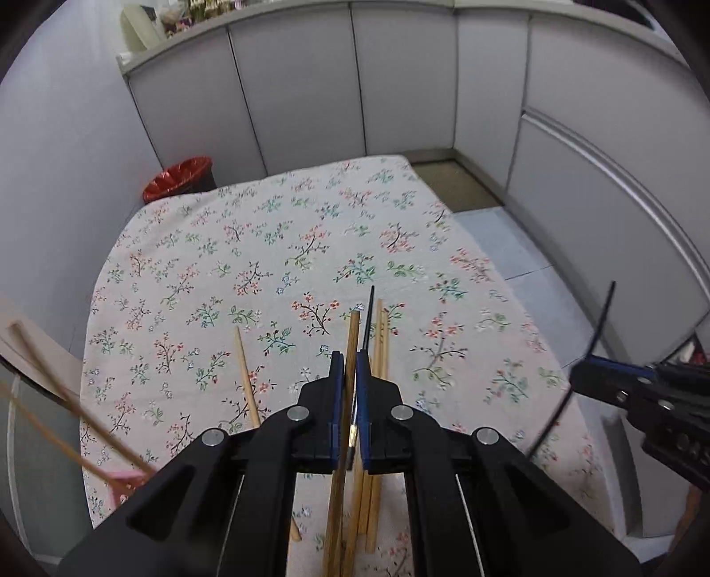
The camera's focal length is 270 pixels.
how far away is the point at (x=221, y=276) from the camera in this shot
about 34.9 centimeters

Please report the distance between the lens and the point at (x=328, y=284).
about 32.2 centimeters

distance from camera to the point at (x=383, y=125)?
about 90.2 centimeters

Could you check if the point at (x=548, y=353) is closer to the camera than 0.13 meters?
nope

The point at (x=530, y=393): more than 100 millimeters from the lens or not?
yep

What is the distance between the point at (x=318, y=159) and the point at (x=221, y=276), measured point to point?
about 79.5 centimeters

